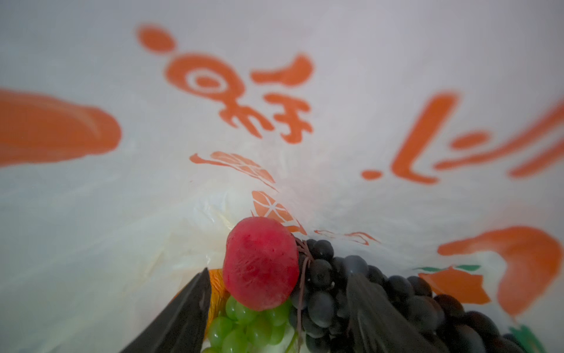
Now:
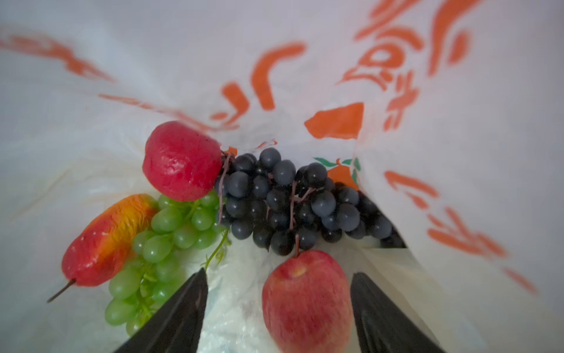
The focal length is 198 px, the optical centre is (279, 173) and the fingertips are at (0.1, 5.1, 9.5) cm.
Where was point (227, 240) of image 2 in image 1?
[298, 339]
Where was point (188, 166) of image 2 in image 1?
[267, 277]
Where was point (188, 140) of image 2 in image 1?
[269, 245]
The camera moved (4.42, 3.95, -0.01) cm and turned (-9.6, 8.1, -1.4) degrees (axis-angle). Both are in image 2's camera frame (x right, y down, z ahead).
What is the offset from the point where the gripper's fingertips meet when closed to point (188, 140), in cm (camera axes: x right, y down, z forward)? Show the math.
Match in image 1: (269, 245)
Lens distortion: small, but non-square pixels can throw off triangulation
Estimated depth ≈ 14.6 cm
Right of the camera ≈ -6.7 cm
Down from the camera ≈ -2.2 cm
From the fingertips = (right, down, depth) - fingertips = (-6.7, -2.2, 14.6) - (0.1, 5.1, 9.5) = (-6.8, -7.3, 5.1) cm
Between the fingers? no
